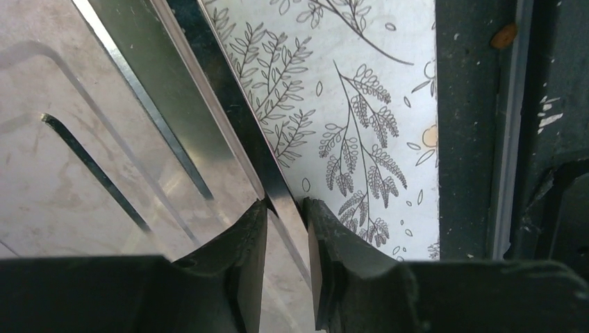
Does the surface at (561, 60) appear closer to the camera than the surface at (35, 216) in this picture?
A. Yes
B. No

A

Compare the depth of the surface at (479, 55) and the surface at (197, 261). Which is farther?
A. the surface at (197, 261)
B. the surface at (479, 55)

B

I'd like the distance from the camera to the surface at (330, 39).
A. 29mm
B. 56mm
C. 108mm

C

